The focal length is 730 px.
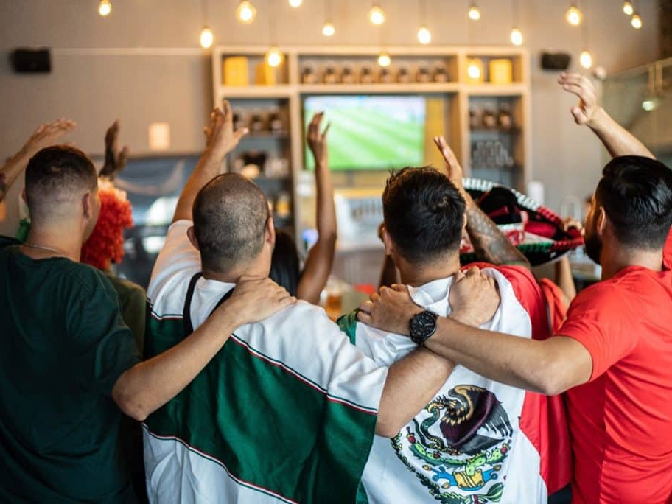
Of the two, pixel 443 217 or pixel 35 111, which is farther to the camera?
pixel 35 111

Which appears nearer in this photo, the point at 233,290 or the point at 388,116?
the point at 233,290

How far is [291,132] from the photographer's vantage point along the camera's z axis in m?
6.47

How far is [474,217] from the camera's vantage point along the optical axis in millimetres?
1965

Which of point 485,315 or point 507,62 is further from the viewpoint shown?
point 507,62

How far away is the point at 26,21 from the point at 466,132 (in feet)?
13.3

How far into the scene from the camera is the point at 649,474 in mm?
1672

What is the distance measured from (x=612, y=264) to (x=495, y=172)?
19.1ft

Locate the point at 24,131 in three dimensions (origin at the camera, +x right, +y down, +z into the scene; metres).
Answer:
(-2.71, -1.05, 6.38)

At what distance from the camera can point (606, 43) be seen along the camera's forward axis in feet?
25.3

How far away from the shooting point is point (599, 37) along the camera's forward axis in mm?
7686

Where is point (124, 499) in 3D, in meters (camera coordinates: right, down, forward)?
(-0.53, 0.62, 1.84)

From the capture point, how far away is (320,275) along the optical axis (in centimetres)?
226

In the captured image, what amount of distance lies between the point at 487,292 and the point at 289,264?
0.87 meters

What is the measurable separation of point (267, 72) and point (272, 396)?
17.3 feet

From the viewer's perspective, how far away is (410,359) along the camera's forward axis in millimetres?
1518

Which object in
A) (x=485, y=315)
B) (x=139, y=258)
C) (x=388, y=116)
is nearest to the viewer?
(x=485, y=315)

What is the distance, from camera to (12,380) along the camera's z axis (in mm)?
1772

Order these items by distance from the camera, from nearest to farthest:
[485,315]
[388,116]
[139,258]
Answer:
[485,315] < [139,258] < [388,116]

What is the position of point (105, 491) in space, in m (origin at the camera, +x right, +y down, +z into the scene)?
(-0.57, 0.59, 1.79)

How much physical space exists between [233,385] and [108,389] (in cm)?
27

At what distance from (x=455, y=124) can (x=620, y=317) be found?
18.6ft

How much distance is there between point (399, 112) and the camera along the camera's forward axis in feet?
23.2
